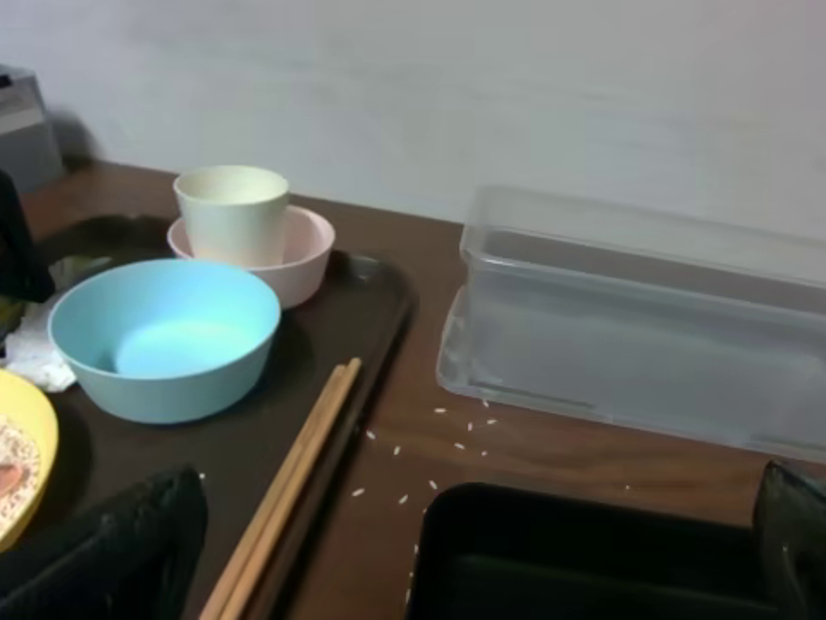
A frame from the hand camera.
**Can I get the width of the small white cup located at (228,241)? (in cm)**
6.4 cm

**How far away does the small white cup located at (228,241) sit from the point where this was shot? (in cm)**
37.8 cm from the camera.

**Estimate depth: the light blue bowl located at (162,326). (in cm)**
Somewhere near 35.9 cm.

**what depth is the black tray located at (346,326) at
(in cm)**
Its depth is about 41.6 cm.

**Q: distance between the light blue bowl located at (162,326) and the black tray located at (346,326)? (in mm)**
Straight line: 121 mm.

